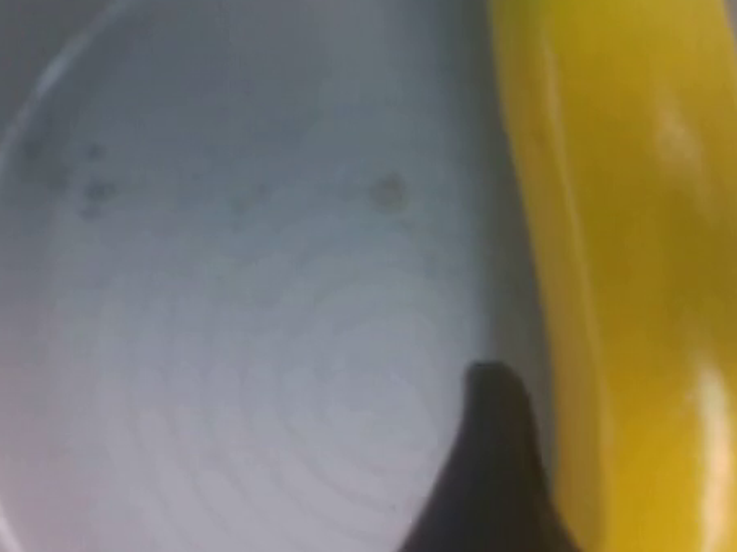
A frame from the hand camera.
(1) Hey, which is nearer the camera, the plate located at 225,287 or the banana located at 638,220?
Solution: The banana.
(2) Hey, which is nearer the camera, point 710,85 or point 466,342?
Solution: Point 710,85.
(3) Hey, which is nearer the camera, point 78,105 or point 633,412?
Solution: Point 633,412.
